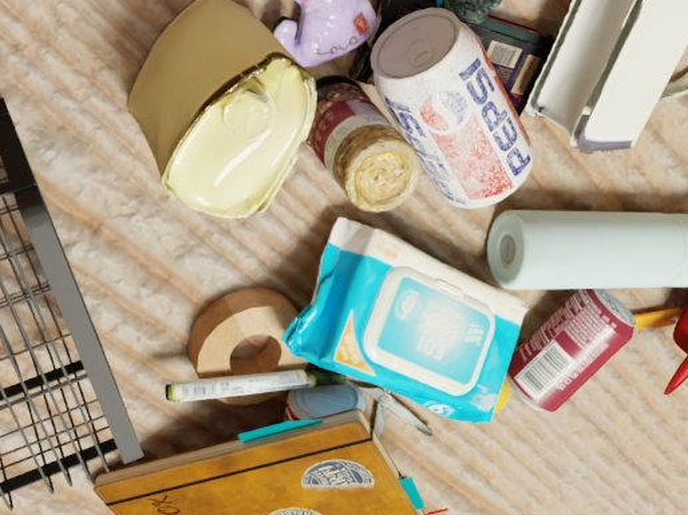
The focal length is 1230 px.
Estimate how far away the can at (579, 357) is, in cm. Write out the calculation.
Endpoints: (522, 396), (620, 301)
Physical size ≈ 12.0 cm
Apparent size = √((620 − 522)² + (396 − 301)²) = 136 px
Depth = focal length × physical size / apparent size = 1230 × 12.0 / 136 = 108.5 cm
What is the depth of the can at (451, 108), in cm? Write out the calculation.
Endpoints: (398, 19), (511, 194)
Physical size ≈ 14.8 cm
Apparent size = √((511 − 398)² + (194 − 19)²) = 208 px
Depth = focal length × physical size / apparent size = 1230 × 14.8 / 208 = 87.5 cm
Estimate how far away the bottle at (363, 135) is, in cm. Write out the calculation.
Endpoints: (317, 83), (410, 194)
Physical size ≈ 10.1 cm
Apparent size = √((410 − 317)² + (194 − 83)²) = 145 px
Depth = focal length × physical size / apparent size = 1230 × 10.1 / 145 = 85.7 cm
